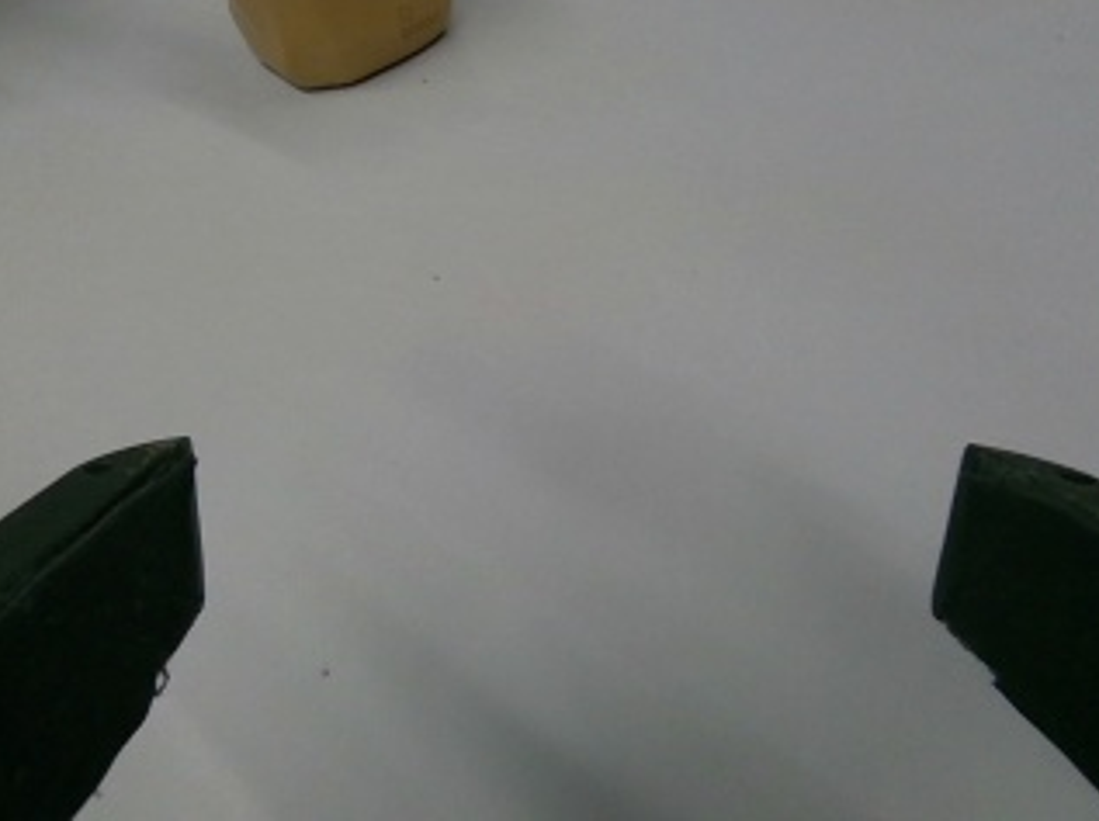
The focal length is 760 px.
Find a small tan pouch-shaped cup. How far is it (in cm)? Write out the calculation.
Pixel: (327, 32)
Edge pixels: (247, 39), (435, 39)
Size in the image = 435 - 247 = 188 px
Real size ≈ 7.1 cm
Depth = focal length * real size / size in the image = 760 * 7.1 / 188 = 28.7 cm
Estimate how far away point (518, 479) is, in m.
0.167
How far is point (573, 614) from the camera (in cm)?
14.6
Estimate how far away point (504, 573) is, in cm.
15.4
